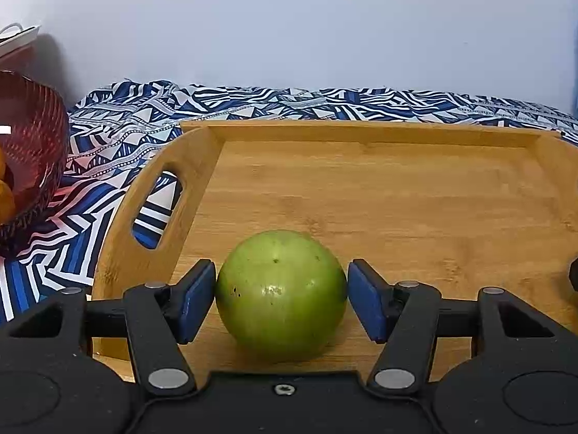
Checking the speckled green fruit @ x=281, y=287 against the red bowl @ x=22, y=114, the one with less depth is the speckled green fruit.
In reality, the speckled green fruit @ x=281, y=287 is 50 mm wide.
Relative to the camera, the wooden tray @ x=459, y=210 sits at a depth of 257 mm.
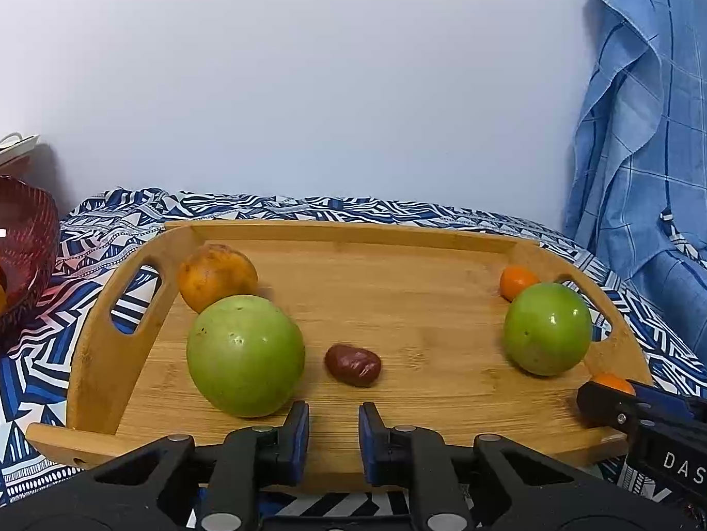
Checking the orange @ x=517, y=277 against the dark red date @ x=357, y=366, the one with less depth is the dark red date.
Relative to the camera, the red bowl @ x=15, y=215 sits at a depth of 284 mm.
